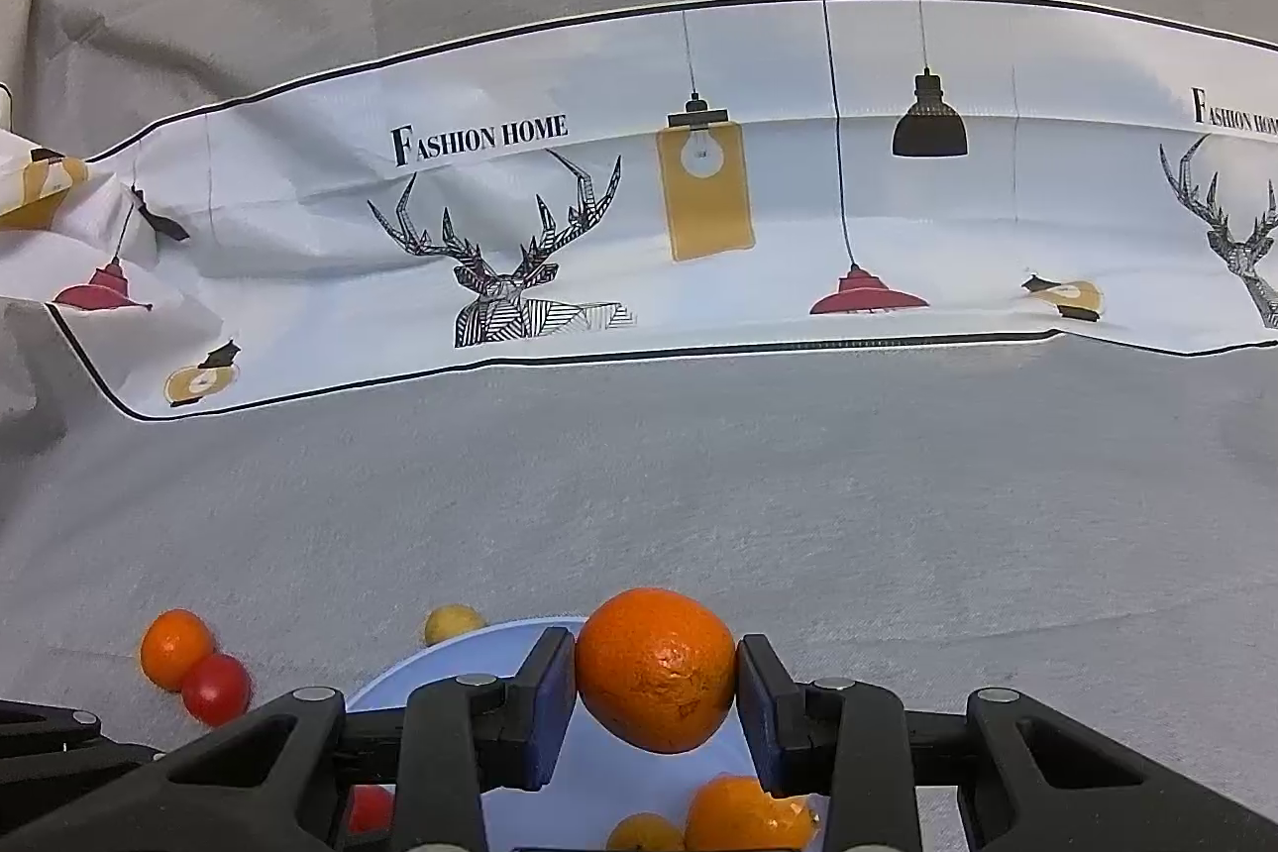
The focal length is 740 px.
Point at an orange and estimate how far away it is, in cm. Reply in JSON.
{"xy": [656, 658], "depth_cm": 12.9}
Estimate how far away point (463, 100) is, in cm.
46.9
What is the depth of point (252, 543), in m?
0.359
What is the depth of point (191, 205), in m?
0.472
